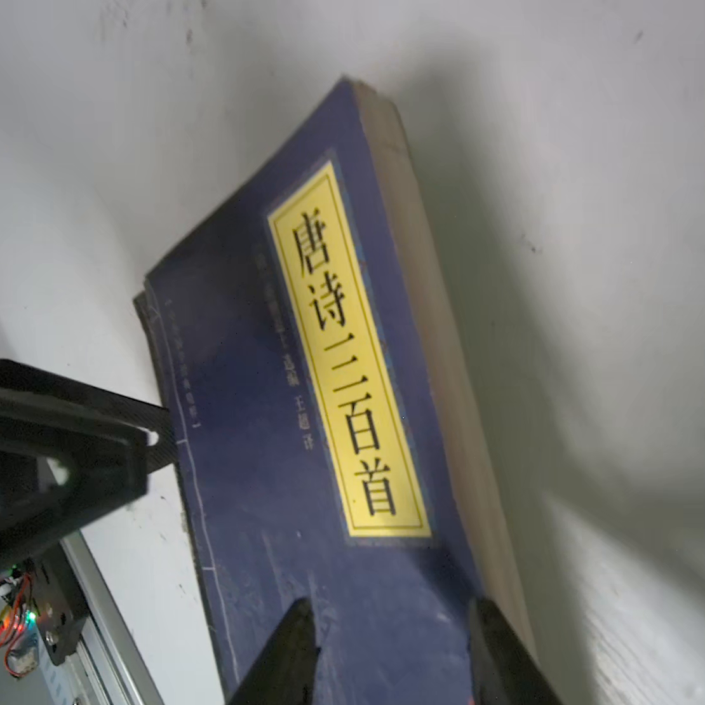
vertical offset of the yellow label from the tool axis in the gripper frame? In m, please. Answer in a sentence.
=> In the wrist camera image, the vertical offset of the yellow label from the gripper's pointing line is 0.040 m up.
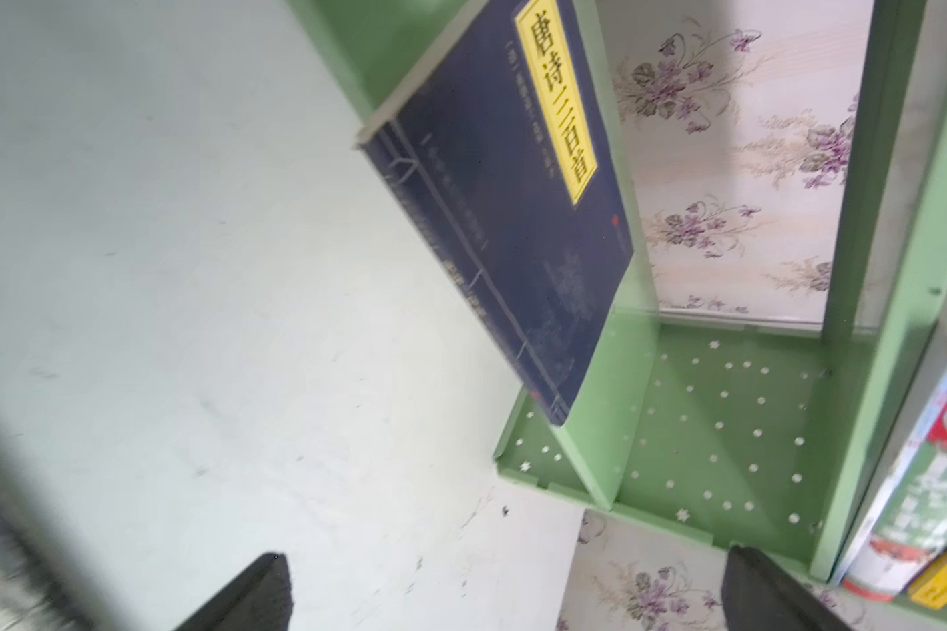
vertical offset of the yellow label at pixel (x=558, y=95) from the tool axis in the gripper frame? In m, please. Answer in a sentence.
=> In the wrist camera image, the vertical offset of the yellow label at pixel (x=558, y=95) from the gripper's pointing line is 0.080 m up.
